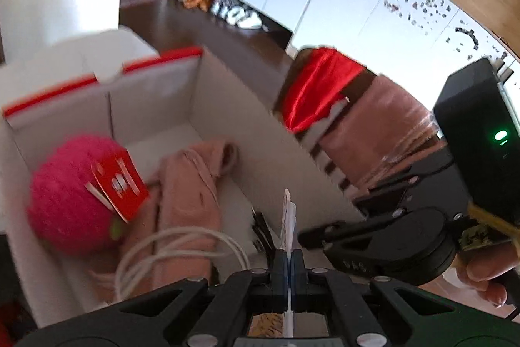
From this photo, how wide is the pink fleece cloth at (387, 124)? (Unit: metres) 0.141 m
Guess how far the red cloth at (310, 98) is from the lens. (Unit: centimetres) 55.9 cm
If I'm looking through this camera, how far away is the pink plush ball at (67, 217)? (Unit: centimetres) 14.8 cm
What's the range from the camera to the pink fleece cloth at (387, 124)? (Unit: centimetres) 51.1 cm
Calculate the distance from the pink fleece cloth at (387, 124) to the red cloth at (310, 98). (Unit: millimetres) 161 mm
